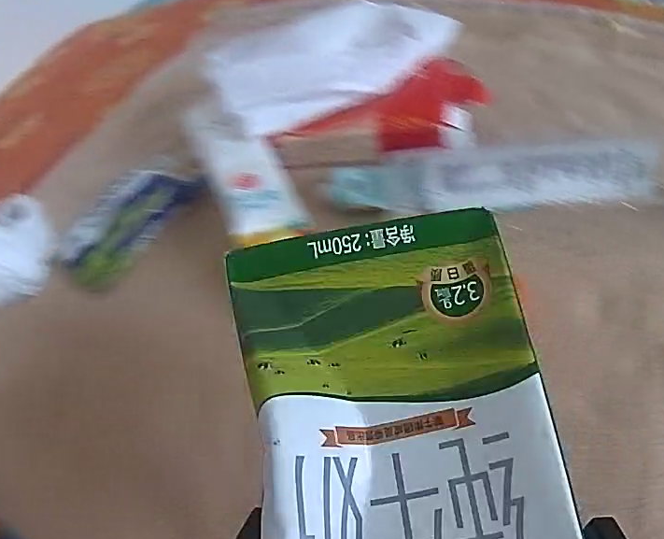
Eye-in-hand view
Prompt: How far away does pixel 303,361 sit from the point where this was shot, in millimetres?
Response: Roughly 114 millimetres.

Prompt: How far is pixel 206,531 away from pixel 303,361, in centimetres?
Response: Estimated: 14.2 centimetres.

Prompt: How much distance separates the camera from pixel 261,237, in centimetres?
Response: It's 28.7 centimetres away.

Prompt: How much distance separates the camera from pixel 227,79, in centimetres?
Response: Around 34.4 centimetres.

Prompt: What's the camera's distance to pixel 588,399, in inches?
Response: 8.2 inches.

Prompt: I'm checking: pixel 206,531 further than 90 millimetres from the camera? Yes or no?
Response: yes

